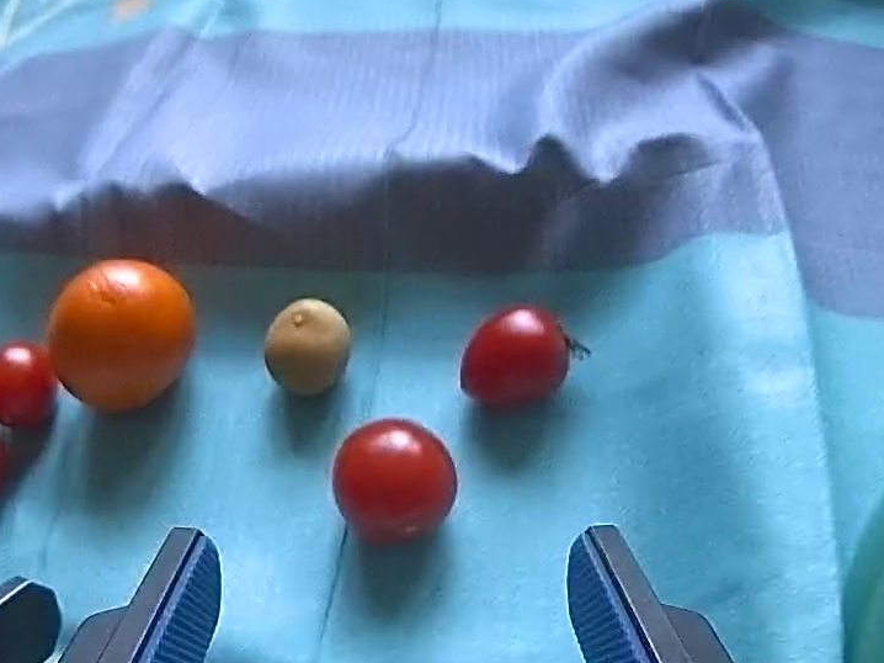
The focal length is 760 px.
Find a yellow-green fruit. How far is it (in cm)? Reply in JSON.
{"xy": [310, 338], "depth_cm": 21.4}
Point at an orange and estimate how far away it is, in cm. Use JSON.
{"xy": [118, 327], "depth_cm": 20.4}
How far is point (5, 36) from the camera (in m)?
0.386
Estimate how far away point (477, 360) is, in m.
0.208
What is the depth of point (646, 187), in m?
0.220
